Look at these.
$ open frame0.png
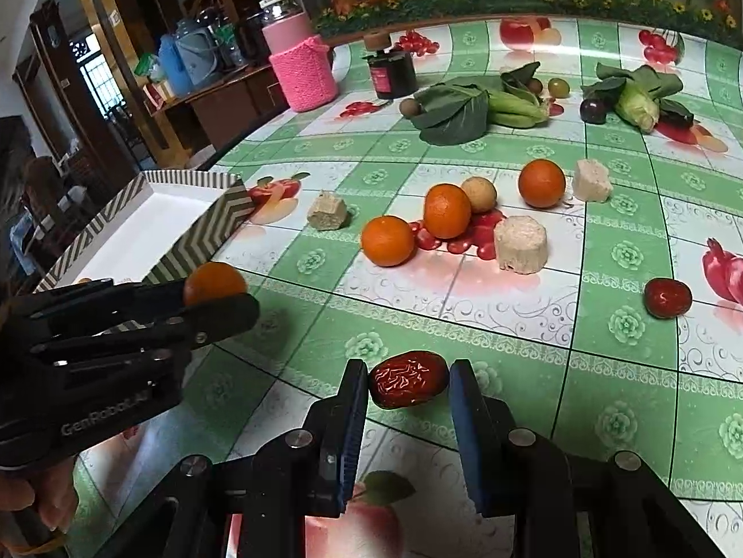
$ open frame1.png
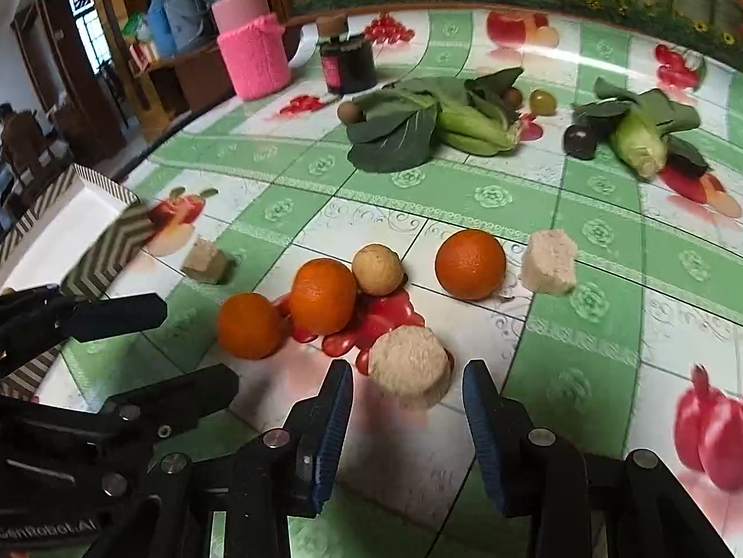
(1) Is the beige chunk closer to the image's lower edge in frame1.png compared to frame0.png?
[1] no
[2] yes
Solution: 2
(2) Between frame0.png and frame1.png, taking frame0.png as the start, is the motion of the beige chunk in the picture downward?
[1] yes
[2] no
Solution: 1
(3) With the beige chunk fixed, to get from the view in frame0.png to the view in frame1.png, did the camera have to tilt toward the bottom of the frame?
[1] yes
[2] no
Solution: 2
